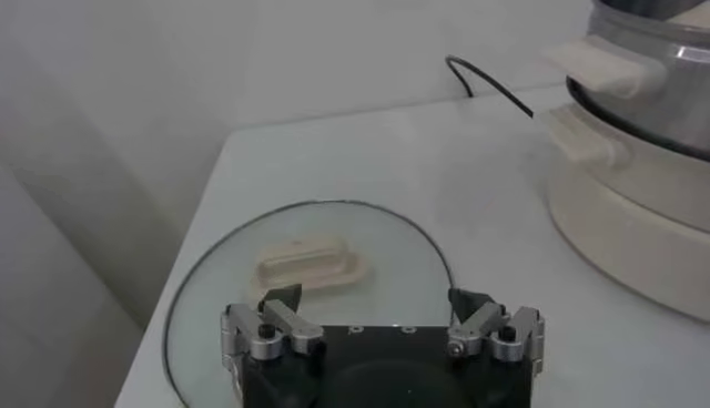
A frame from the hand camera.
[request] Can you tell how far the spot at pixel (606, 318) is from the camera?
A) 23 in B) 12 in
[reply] B
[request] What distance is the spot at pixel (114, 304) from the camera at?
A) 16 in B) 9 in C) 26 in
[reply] C
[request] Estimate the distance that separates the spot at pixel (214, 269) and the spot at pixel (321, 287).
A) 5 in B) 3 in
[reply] A
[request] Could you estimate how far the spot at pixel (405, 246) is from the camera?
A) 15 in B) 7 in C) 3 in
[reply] A
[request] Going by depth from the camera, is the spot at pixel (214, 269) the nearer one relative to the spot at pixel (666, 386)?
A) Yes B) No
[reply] B
